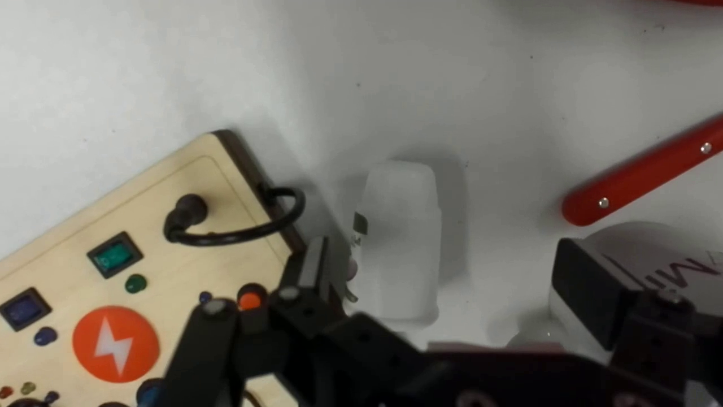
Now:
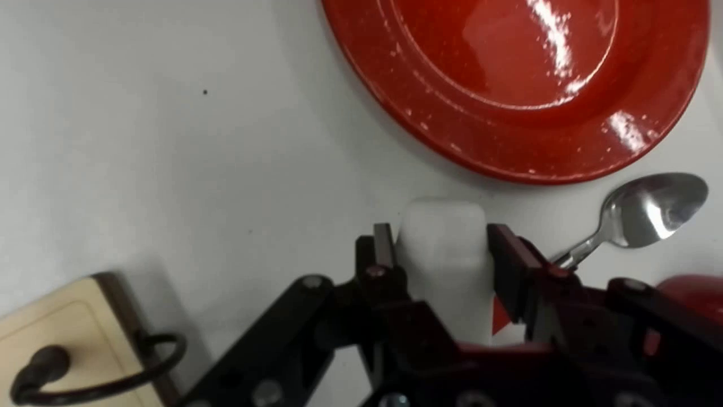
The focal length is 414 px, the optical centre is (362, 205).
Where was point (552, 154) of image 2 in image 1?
out of view
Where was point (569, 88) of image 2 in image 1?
out of view
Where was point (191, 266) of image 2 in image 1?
[303, 122]
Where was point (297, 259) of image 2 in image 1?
[410, 114]
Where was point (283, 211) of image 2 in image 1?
[394, 59]
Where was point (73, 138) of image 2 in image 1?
out of view
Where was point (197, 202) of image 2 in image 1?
[303, 53]
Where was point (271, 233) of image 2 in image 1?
[382, 85]
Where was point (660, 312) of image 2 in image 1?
on the gripper
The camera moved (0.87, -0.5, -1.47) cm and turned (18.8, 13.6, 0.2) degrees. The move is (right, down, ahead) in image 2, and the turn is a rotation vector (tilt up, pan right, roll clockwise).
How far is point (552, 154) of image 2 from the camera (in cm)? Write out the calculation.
Same point in image 1: out of view, so can't triangulate
Estimated depth ≈ 23.0 cm
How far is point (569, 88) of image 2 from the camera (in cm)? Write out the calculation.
Same point in image 1: out of view, so can't triangulate
Estimated depth ≈ 25.3 cm
